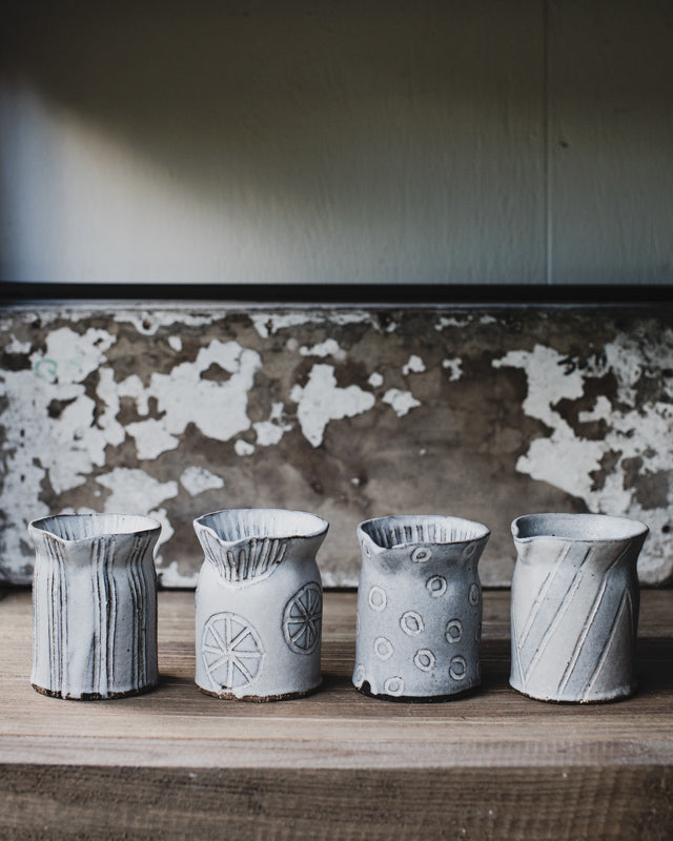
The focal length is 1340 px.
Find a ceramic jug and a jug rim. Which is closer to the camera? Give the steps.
Ceramic jug: pixel (575, 607), depth ≈ 73.1 cm
Jug rim: pixel (260, 518), depth ≈ 81.0 cm
Compare the depths: 73.1 < 81.0
Closer to the camera: ceramic jug
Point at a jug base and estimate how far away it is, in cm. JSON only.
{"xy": [579, 700], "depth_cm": 73.5}
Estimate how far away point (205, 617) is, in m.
0.746
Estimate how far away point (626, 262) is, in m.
1.050
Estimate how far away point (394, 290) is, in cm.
103.0
